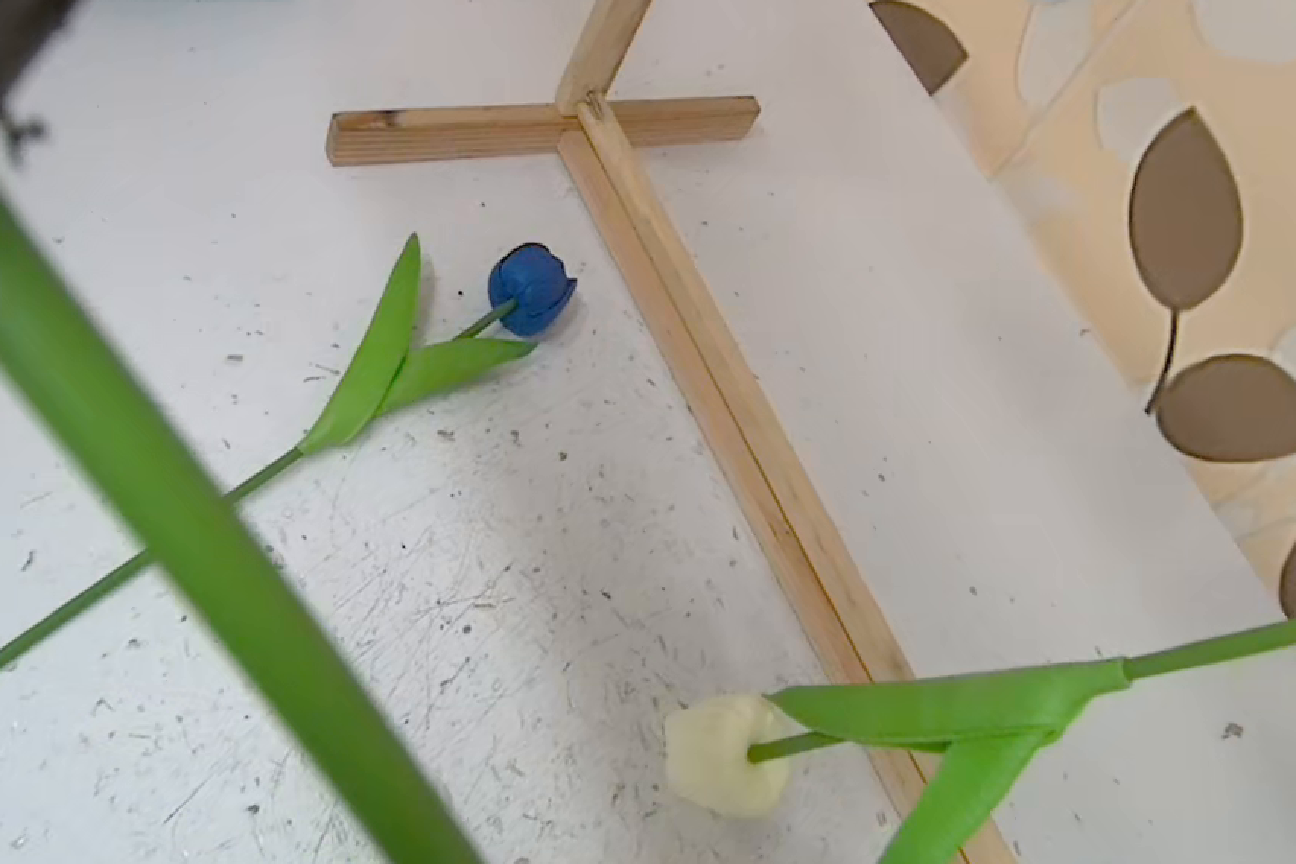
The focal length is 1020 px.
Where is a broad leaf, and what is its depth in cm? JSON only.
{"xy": [385, 344], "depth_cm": 45.3}
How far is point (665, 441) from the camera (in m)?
0.505
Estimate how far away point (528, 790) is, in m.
0.393
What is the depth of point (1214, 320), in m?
0.619
